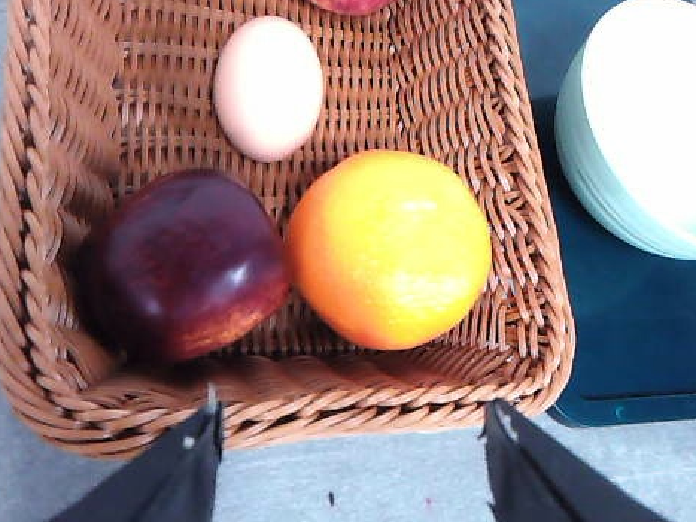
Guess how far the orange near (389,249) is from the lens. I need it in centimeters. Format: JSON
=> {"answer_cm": 23.5}
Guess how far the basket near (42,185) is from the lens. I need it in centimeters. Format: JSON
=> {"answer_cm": 20.7}
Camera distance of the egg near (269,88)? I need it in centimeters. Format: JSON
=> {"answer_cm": 26.5}
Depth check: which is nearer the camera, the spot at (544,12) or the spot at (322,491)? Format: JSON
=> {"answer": "spot at (322,491)"}
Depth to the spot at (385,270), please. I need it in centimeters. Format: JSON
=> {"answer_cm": 23.4}
